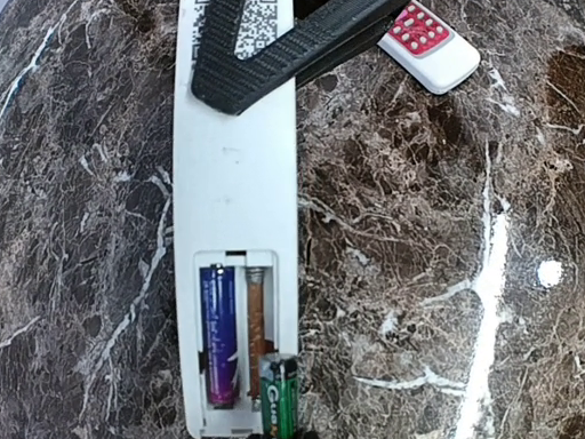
farthest of point (256, 295) and point (354, 393) ... point (354, 393)
farthest of point (210, 135) and point (147, 415) ... point (147, 415)
range to point (509, 223) (meters) ... 0.24
point (144, 368) z-depth (meters) ... 0.24
point (573, 310) depth estimate (meters) ... 0.22
point (354, 393) to point (144, 368) dist (meters) ... 0.14
